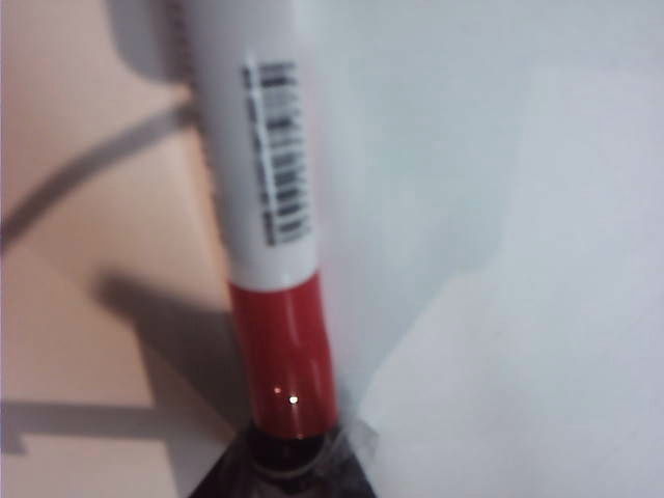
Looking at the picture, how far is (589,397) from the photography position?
0.10m

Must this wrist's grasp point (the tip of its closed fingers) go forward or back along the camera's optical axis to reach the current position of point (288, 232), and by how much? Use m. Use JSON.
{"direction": "back", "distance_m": 0.028}

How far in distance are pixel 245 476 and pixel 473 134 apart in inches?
2.75

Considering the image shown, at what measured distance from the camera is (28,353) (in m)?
0.10

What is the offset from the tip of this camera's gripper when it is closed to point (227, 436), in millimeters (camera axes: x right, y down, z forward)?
(-16, 6, 12)

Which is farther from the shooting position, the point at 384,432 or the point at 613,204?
the point at 384,432

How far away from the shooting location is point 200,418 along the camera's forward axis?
0.11 m

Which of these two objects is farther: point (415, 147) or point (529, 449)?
point (529, 449)

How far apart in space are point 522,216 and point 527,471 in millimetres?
67

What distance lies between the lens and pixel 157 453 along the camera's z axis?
0.11 metres

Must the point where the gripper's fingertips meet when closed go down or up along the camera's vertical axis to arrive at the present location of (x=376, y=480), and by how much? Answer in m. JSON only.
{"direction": "down", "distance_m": 0.020}

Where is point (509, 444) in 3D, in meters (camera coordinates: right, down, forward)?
(0.039, 0.045, 0.108)

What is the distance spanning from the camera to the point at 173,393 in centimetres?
10.4

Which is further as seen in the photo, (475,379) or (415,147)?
(475,379)

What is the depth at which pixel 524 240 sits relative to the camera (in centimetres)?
8.3

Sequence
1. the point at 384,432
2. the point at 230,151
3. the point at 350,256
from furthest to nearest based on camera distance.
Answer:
the point at 384,432 → the point at 350,256 → the point at 230,151

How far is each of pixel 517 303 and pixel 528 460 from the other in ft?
0.15

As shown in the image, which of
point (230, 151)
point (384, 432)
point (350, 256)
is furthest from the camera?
point (384, 432)

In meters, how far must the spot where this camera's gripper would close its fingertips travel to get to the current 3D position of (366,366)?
0.02

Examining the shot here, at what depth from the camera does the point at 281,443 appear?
8.2 centimetres

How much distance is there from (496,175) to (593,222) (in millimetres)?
19

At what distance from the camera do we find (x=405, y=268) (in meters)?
0.09

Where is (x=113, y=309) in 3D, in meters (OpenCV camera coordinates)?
(-0.045, 0.012, 0.094)

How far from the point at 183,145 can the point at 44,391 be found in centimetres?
7.0

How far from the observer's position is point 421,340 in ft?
0.31

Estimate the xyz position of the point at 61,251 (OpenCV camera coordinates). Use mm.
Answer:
(-52, 1, 89)
